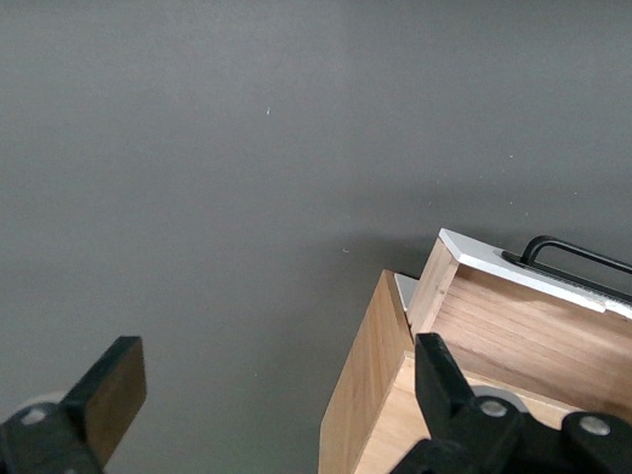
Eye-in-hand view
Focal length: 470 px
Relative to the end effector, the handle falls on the right.
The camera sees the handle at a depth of 442mm.
